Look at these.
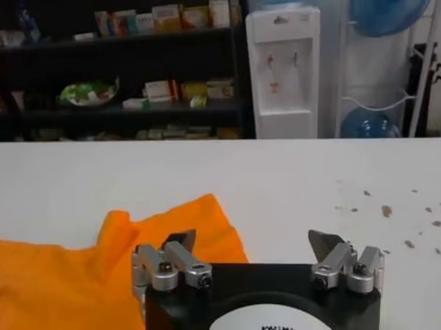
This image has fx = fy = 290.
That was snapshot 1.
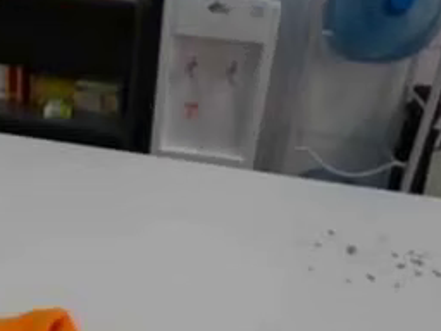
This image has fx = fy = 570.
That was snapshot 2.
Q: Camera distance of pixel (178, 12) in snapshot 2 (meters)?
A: Approximately 1.48 metres
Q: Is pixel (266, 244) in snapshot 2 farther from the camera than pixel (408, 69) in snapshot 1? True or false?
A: False
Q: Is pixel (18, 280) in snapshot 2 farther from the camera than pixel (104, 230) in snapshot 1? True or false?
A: True
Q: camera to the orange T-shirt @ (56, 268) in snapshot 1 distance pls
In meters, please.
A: Approximately 0.28 metres
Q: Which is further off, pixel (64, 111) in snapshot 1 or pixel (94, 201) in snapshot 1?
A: Pixel (64, 111) in snapshot 1
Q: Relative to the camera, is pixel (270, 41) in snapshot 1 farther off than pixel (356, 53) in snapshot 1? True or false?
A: False
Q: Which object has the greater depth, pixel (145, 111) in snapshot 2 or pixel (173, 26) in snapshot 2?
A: Pixel (145, 111) in snapshot 2
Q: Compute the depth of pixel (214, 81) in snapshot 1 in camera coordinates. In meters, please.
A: Approximately 1.63 metres
